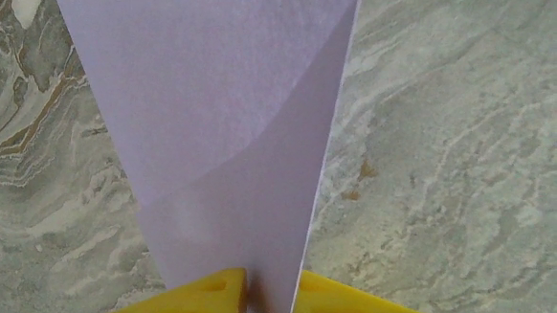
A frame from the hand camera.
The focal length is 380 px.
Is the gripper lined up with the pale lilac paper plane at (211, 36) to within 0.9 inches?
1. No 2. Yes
1.
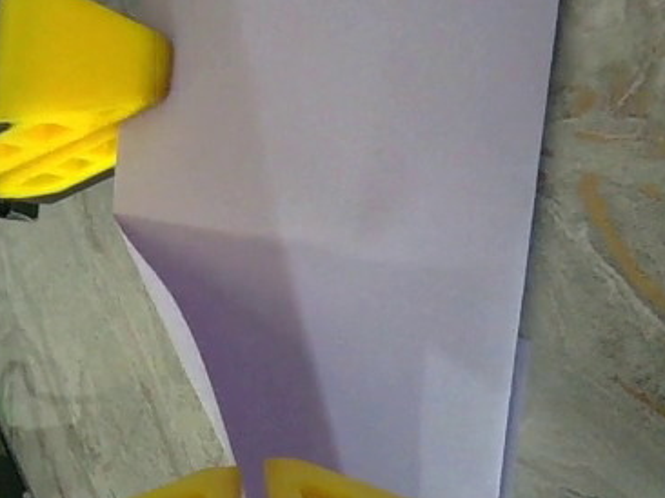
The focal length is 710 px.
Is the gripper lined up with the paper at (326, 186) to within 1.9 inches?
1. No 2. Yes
2.
